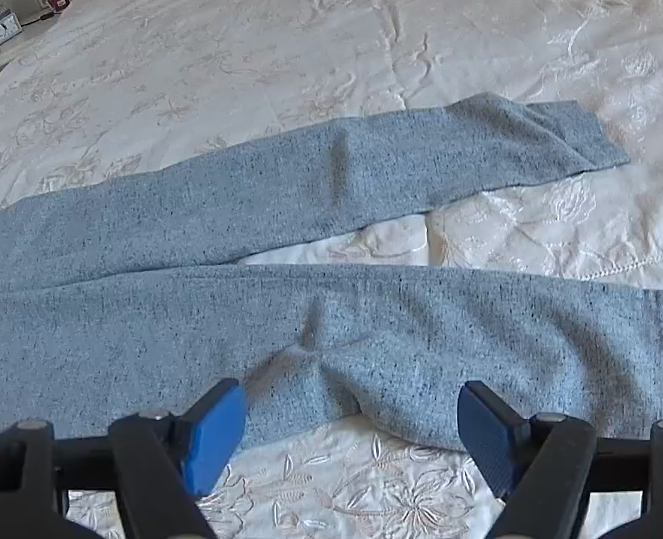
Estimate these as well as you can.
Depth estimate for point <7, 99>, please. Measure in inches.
39.7
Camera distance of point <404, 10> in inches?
33.4
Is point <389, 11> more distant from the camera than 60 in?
no
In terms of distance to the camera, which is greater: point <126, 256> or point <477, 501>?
point <126, 256>
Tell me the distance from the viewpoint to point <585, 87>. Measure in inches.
23.7
